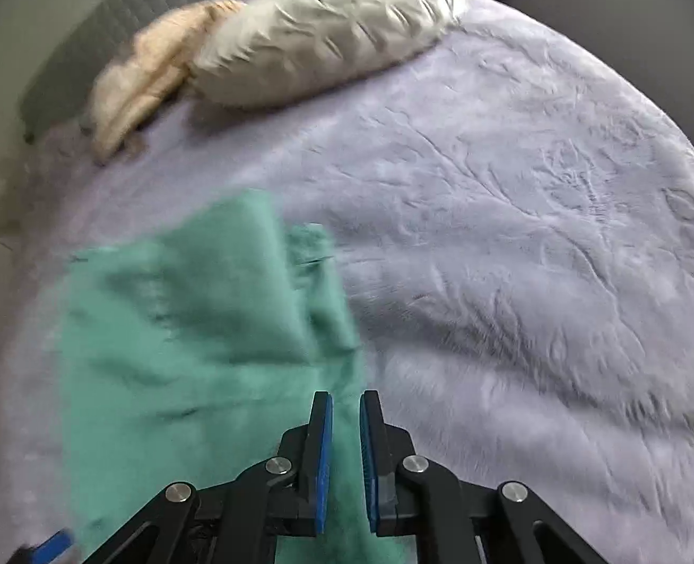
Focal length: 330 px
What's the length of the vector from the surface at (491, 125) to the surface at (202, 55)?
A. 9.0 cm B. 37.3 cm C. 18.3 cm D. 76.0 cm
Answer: B
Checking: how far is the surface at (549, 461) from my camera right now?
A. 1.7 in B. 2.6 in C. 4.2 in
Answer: C
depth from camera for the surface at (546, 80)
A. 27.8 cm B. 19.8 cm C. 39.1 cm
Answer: B
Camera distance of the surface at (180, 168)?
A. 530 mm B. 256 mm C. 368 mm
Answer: C
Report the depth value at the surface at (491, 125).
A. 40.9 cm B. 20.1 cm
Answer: B
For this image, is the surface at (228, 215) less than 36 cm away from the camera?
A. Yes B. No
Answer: A
